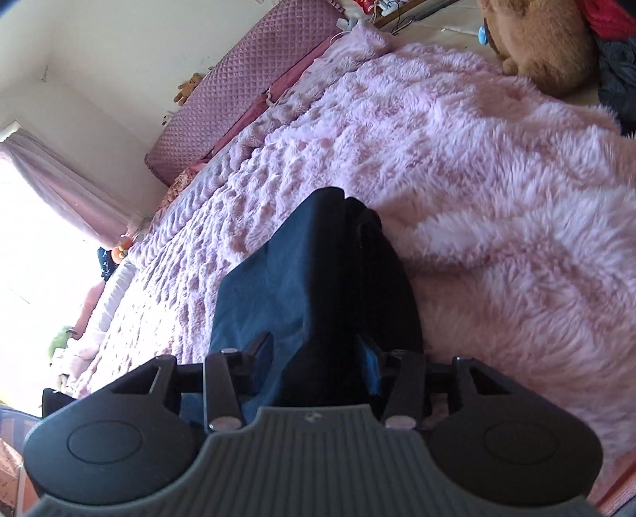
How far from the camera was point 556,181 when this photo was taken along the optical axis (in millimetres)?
124

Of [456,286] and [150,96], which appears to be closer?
[456,286]

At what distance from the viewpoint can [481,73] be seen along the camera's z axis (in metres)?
0.30

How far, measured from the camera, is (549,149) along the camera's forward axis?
138 mm

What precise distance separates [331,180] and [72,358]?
1.74 metres

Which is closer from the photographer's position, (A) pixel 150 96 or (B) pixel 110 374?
(B) pixel 110 374

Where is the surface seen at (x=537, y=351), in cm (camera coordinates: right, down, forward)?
(9.8, 3.7, 10.0)

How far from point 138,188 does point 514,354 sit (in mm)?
2663

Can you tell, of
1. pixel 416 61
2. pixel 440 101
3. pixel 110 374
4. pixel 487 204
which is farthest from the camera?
pixel 110 374

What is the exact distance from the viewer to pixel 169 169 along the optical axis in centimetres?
231.3

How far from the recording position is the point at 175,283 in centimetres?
72.8

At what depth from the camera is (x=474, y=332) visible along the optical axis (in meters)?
0.13

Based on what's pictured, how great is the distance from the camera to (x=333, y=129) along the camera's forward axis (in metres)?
0.45

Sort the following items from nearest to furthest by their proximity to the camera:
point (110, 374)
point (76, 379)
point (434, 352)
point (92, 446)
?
1. point (92, 446)
2. point (434, 352)
3. point (110, 374)
4. point (76, 379)

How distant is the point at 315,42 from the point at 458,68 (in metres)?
1.72

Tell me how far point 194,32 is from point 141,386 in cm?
267.0

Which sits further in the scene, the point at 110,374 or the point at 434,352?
the point at 110,374

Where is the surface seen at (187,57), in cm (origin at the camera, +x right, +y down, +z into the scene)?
(-104.7, -173.3, 184.4)

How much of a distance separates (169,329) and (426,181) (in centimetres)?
57.9

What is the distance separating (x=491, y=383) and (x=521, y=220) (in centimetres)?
10.8

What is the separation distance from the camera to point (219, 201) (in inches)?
31.76

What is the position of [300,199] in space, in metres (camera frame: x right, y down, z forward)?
(-0.019, -0.094, 0.412)

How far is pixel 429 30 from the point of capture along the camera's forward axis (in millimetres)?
686
